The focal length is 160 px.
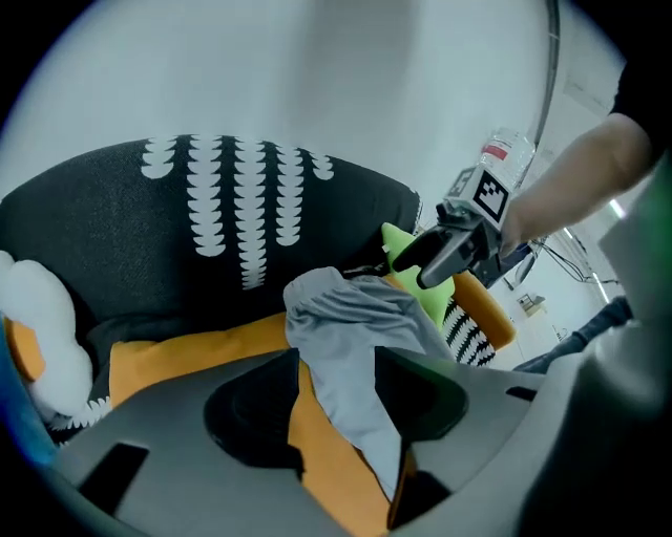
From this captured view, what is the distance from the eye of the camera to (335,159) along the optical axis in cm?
29.4

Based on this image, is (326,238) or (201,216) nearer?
(201,216)

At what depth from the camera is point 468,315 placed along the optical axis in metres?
0.493

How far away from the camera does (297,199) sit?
26.5 centimetres

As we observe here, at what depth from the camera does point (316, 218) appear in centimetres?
30.9

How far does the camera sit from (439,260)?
17.8cm

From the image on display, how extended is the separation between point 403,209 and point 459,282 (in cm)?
34.4

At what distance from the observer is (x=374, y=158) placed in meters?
0.398

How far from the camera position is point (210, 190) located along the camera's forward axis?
177 mm

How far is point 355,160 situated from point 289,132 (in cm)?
19.4

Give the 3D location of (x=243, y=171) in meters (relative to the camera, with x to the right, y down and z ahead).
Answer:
(-0.138, -0.146, 0.193)

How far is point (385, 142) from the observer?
368 millimetres

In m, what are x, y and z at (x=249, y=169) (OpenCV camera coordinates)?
(-0.130, -0.151, 0.197)

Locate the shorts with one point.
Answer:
[351,325]

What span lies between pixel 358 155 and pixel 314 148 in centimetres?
13.3

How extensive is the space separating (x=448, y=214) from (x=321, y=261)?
281 millimetres

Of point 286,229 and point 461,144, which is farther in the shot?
point 461,144

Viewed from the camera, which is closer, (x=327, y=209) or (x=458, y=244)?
(x=458, y=244)
